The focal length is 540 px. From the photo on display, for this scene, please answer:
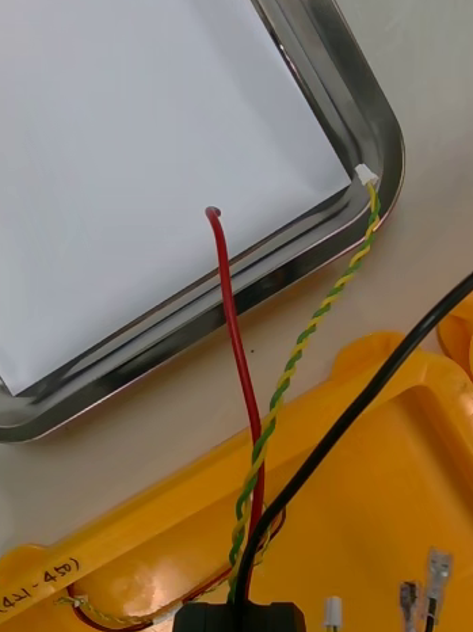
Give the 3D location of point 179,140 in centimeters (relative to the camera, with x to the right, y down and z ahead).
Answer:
(-2.7, -8.4, 26.4)

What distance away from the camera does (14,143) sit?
10.56 inches

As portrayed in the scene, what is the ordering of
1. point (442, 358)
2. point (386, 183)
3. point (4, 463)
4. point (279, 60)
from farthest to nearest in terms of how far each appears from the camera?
point (4, 463) > point (279, 60) > point (386, 183) > point (442, 358)

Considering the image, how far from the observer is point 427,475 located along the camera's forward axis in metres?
0.295

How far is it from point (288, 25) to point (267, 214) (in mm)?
83

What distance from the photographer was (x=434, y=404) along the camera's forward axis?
22.7cm

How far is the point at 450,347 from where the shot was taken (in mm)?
273

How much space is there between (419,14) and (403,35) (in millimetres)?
11

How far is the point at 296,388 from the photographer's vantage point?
291 millimetres

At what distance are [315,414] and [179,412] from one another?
101mm

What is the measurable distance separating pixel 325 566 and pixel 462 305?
0.173m

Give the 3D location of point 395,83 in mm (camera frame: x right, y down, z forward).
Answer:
(74, -108, 257)

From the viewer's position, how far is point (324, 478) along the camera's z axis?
298mm

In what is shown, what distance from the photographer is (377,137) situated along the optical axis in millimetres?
233

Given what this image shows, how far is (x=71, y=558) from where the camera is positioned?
0.243 meters

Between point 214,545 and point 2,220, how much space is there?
218 millimetres

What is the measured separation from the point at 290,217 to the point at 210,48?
3.35 inches

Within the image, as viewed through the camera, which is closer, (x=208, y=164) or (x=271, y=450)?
(x=271, y=450)

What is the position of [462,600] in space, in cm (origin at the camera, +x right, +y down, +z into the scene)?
(13.9, 17.4, 31.2)

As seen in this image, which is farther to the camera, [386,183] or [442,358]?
[386,183]

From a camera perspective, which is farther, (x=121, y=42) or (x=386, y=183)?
(x=121, y=42)

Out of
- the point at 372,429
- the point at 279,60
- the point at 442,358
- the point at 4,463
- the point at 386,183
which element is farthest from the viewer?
the point at 4,463

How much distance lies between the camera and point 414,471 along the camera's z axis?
0.295 metres
